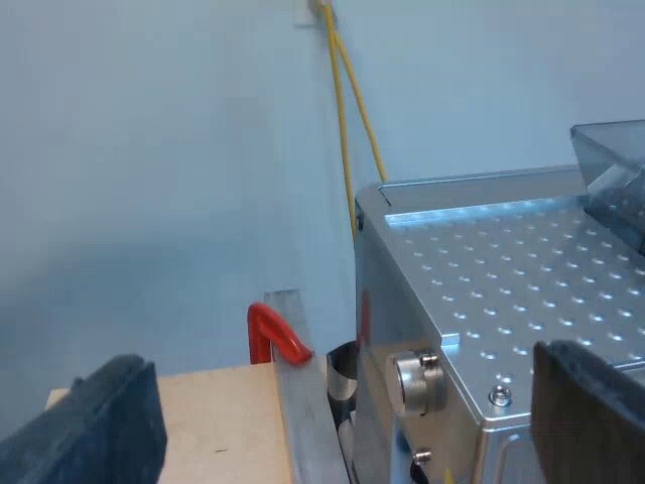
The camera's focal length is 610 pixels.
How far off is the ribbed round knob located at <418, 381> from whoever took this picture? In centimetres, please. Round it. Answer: Roughly 34 cm.
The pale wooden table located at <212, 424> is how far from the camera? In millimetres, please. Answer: Maybe 701 mm.
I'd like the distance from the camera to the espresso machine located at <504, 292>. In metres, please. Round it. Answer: Maybe 0.36 m.
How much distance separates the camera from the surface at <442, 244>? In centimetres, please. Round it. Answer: The camera is 41 cm from the surface at <442, 244>.
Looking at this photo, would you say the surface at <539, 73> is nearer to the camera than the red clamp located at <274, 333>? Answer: no
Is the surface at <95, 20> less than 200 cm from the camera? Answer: yes
